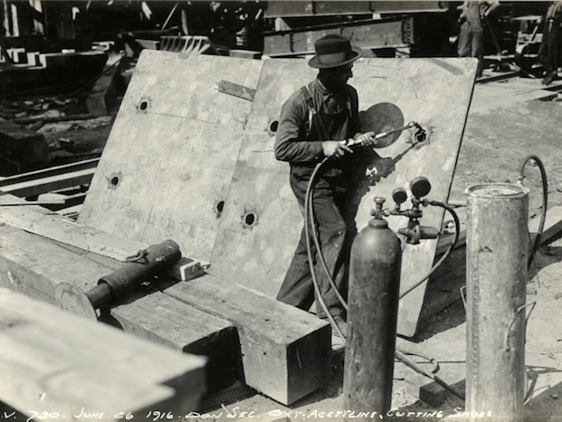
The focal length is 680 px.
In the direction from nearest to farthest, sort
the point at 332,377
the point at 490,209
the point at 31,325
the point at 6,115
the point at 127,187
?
the point at 31,325 < the point at 490,209 < the point at 332,377 < the point at 127,187 < the point at 6,115

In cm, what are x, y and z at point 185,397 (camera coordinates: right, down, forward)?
(-21, 40, 149)

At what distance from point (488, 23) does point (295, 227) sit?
10906 millimetres

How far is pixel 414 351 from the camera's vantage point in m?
4.19

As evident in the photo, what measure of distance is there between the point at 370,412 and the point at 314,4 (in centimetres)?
1207

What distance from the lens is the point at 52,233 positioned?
16.4 ft

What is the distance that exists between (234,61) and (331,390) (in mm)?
3166

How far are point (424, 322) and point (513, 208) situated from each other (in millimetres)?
1775

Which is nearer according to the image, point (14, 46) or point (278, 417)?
point (278, 417)

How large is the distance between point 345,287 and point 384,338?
4.34 feet

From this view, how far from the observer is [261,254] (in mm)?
4980

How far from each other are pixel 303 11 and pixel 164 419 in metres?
12.1

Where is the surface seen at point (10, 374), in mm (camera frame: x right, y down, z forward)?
(-612, 369, 1545)

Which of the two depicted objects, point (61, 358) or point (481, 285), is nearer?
point (61, 358)

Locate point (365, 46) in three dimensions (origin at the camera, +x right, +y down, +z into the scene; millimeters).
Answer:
(1560, -3045, 12695)

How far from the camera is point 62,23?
1418cm

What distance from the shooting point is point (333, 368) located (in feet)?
13.3

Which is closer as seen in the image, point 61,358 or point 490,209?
point 61,358

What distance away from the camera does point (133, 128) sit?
248 inches

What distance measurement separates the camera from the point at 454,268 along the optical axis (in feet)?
17.5

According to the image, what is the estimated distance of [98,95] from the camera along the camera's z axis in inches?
489

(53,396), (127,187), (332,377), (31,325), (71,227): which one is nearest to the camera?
(53,396)

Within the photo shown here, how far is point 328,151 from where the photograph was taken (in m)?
4.31
